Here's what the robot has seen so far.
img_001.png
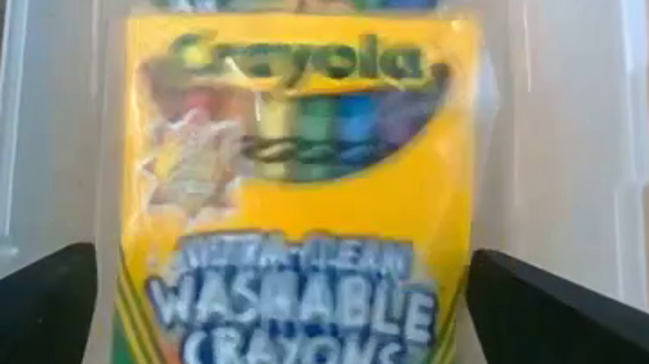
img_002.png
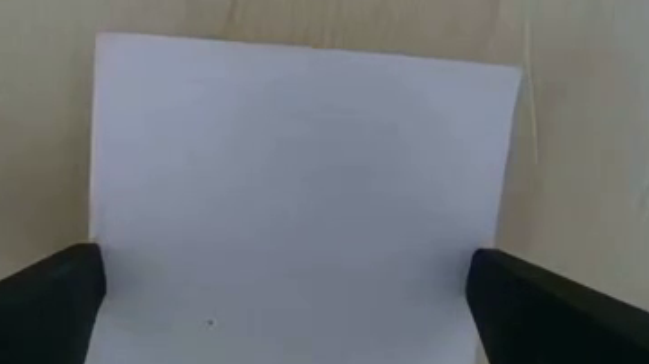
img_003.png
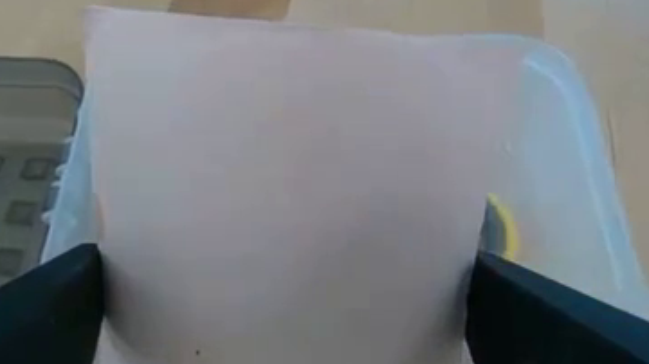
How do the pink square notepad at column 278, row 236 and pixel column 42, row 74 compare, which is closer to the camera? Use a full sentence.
The pink square notepad at column 278, row 236 and pixel column 42, row 74 differ in depth, and the closer of them is the pink square notepad at column 278, row 236.
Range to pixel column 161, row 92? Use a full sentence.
The camera is separated from pixel column 161, row 92 by 8.8 cm.
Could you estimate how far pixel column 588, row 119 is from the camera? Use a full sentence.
The picture puts pixel column 588, row 119 at a depth of 15.9 cm.
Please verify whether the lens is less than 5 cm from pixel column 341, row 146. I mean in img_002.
No
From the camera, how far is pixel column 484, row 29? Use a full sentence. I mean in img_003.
The distance between the camera and pixel column 484, row 29 comes out to 22.1 cm.
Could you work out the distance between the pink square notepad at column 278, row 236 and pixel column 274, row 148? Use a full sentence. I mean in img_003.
The vector from the pink square notepad at column 278, row 236 to pixel column 274, row 148 has a length of 1.3 cm.
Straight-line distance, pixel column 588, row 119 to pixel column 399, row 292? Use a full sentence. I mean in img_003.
Taking depth into account, pixel column 588, row 119 and pixel column 399, row 292 are 9.0 cm apart.
